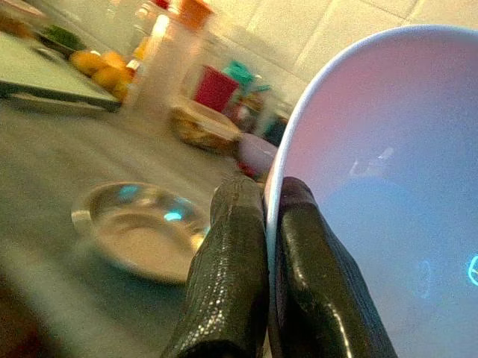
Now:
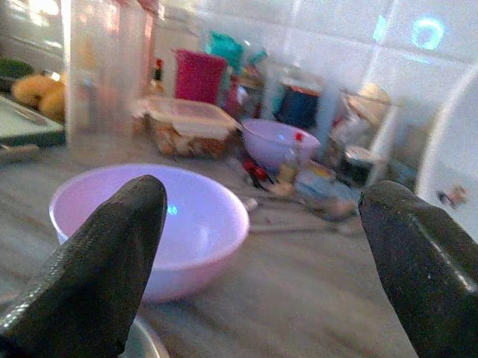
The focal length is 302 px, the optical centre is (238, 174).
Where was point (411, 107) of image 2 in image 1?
hidden
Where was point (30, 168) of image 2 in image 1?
[98, 123]
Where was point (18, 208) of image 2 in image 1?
[101, 146]
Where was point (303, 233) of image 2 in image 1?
hidden
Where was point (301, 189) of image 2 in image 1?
hidden
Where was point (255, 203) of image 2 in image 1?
hidden
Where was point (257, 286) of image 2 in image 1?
hidden
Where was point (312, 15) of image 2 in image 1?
[310, 70]
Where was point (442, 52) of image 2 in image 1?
hidden
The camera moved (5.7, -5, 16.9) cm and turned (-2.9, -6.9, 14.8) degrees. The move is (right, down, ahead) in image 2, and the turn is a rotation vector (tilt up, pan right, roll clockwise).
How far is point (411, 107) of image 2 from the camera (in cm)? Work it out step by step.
Match in image 1: hidden, so can't triangulate
Depth: about 56.3 cm
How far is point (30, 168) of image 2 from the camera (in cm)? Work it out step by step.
Match in image 1: (98, 123)
Lens distortion: small
With the camera's turn undone = (98, 123) rotated by (2.9, 6.9, -14.8) degrees = (129, 142)
Disparity in x = 129 - 30 = 99 px
Pixels from centre = 129 - 238 = -109 px
Depth = (focal length * move right - pixels from centre * move ahead) / disparity = (302 * 5.7 - (-109) * 16.9) / 99 = (1721.4 - (-1842.1)) / 99 = 3563.5 / 99 = 36.0 cm
